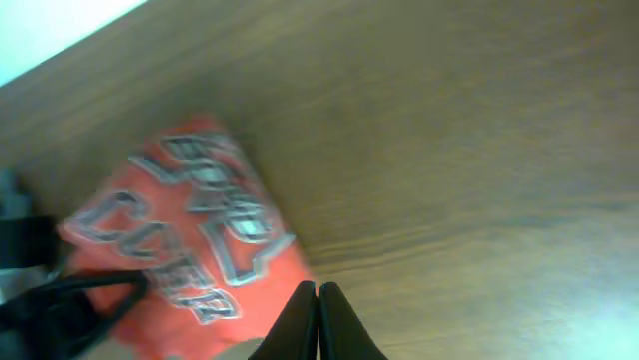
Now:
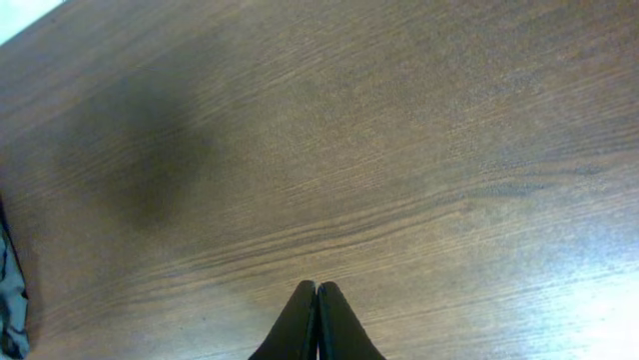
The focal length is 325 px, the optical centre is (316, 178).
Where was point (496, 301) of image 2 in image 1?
[517, 331]
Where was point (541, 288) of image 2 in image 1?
[563, 320]
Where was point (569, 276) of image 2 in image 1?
[591, 310]
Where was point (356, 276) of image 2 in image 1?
[378, 297]
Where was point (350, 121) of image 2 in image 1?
[378, 147]
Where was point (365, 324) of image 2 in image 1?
[385, 346]
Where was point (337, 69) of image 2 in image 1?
[368, 97]
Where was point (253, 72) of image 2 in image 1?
[286, 96]
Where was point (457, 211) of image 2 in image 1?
[480, 239]
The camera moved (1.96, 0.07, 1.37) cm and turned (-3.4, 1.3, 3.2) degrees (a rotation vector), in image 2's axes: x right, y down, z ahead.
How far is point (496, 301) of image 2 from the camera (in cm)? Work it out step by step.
In image 1: (517, 331)
Lens distortion: small
With the camera's turn undone = (517, 331) rotated by (3.4, -1.3, -3.2) degrees = (510, 295)
Disparity in x = 510 - 496 = 14 px
Pixels from centre = 510 - 316 = 194 px
Depth = (focal length * move right - pixels from centre * move ahead) / disparity = (325 * 1.96 - 194 * 1.37) / 14 = (637 - 265.78) / 14 = 371.22 / 14 = 26.5 cm
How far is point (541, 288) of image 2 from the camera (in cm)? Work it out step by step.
In image 1: (563, 320)
Lens distortion: small
With the camera's turn undone = (563, 320) rotated by (3.4, -1.3, -3.2) degrees = (553, 282)
Disparity in x = 553 - 541 = 12 px
Pixels from centre = 553 - 316 = 237 px
Depth = (focal length * move right - pixels from centre * move ahead) / disparity = (325 * 1.96 - 237 * 1.37) / 12 = (637 - 324.69) / 12 = 312.31 / 12 = 26.0 cm
